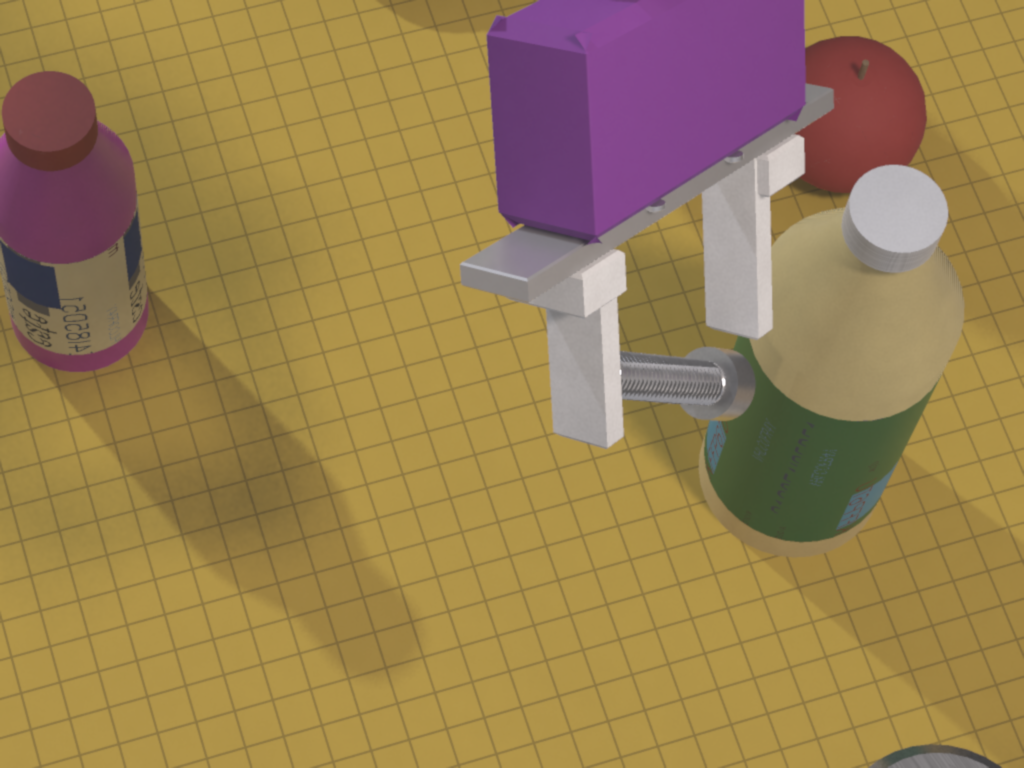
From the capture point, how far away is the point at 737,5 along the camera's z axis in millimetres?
652

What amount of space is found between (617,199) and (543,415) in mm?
396

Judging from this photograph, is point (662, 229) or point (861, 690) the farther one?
point (662, 229)

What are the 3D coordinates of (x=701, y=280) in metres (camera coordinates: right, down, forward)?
(0.072, -0.039, 1.049)

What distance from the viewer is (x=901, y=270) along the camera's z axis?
2.755 ft

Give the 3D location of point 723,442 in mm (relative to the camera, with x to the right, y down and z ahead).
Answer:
(74, 20, 967)

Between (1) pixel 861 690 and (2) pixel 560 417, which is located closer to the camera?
(2) pixel 560 417

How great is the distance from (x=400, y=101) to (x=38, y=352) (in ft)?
0.571

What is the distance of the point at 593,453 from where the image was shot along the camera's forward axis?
101.6 cm

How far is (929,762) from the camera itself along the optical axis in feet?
2.778

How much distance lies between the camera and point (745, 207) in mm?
694

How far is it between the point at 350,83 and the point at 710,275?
39.2 cm

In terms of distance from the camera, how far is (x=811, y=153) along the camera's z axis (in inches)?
40.66

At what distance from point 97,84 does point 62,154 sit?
0.180 metres

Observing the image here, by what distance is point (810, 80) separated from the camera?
103.1 cm

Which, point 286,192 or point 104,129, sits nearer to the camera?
point 104,129

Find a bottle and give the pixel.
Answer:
(69,228)

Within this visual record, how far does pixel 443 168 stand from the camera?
106.1 cm
